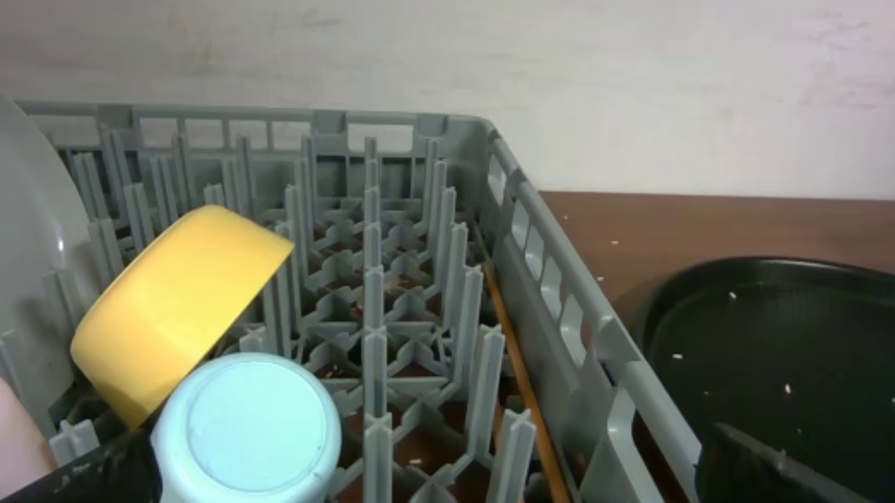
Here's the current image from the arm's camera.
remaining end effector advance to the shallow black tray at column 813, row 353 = 0.26 m.
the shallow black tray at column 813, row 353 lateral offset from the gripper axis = Right by 0.28 m.
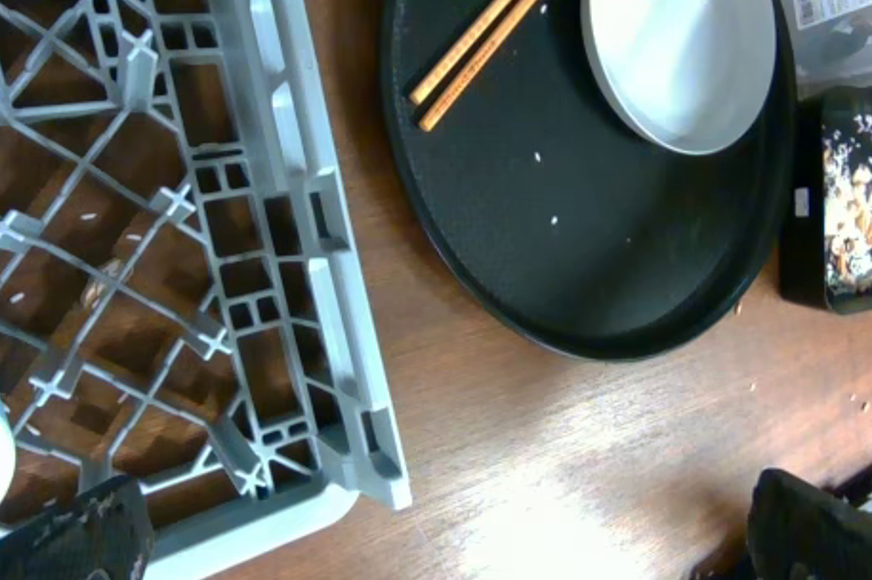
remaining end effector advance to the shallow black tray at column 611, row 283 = 0.33 m.
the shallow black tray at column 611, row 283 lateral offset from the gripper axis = Right by 0.11 m.
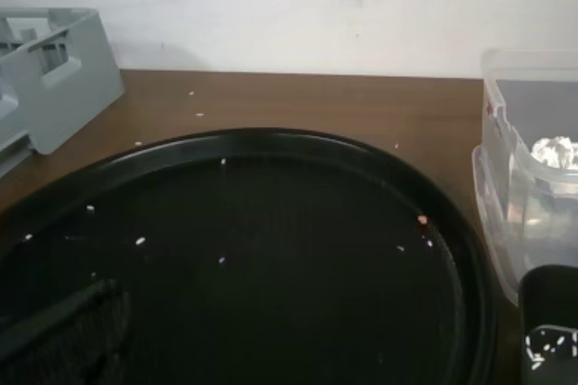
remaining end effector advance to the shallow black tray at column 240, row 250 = 0.21 m.
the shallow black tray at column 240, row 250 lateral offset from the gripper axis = Left by 0.09 m.
